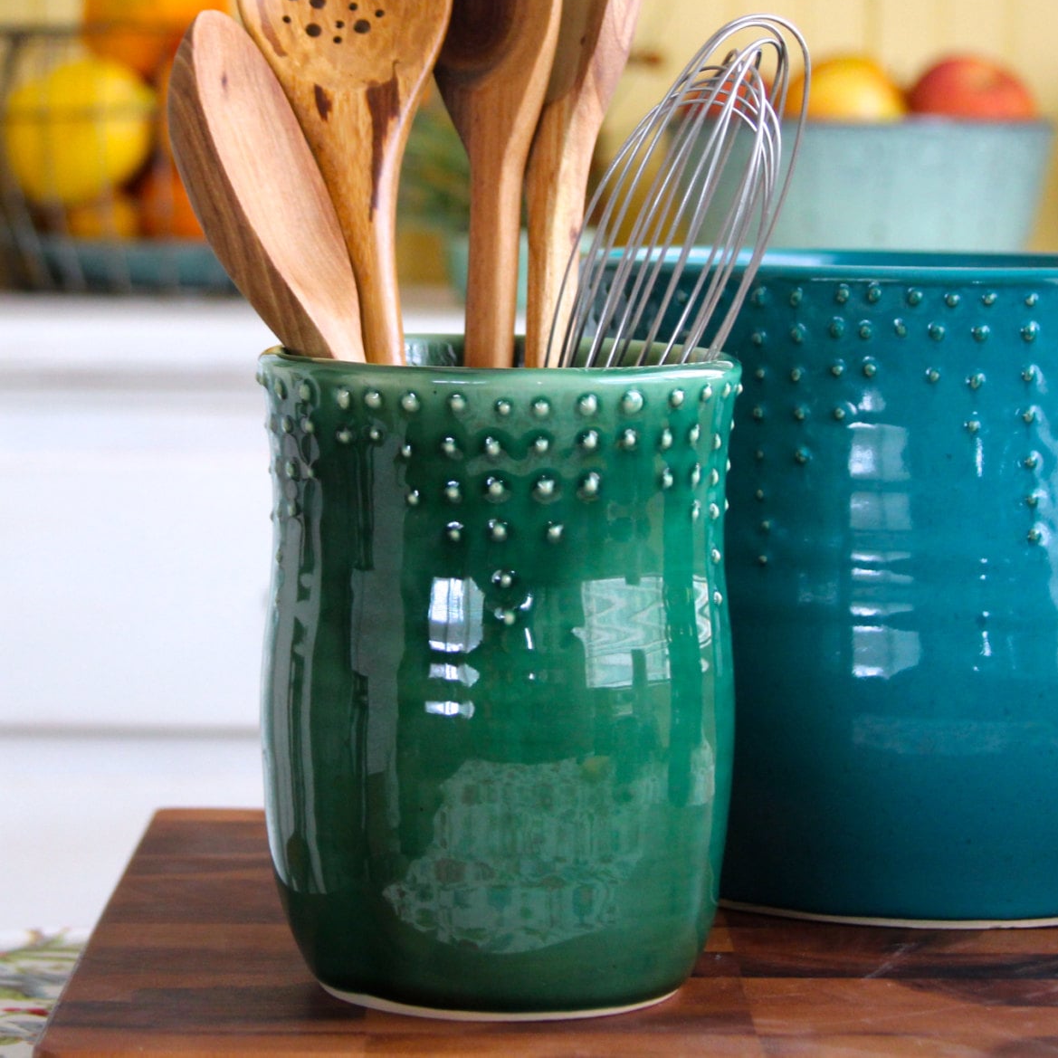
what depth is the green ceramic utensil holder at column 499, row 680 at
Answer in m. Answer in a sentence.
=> The green ceramic utensil holder at column 499, row 680 lies at roughly 0.685 metres from the camera.
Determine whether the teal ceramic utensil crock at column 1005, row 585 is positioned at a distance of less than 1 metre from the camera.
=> yes
